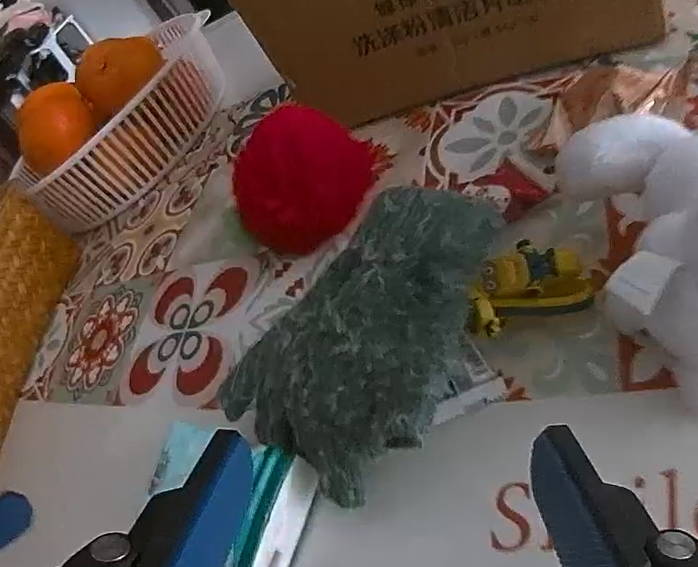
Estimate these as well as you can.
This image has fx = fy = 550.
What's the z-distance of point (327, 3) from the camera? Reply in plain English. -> About 0.275 metres from the camera.
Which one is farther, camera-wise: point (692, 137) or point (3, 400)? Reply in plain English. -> It's point (3, 400).
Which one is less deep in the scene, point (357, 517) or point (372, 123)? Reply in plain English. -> Point (357, 517) is closest.
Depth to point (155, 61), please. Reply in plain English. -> The depth is 0.412 metres.
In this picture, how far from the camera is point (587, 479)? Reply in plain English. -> The camera is 0.089 metres from point (587, 479).
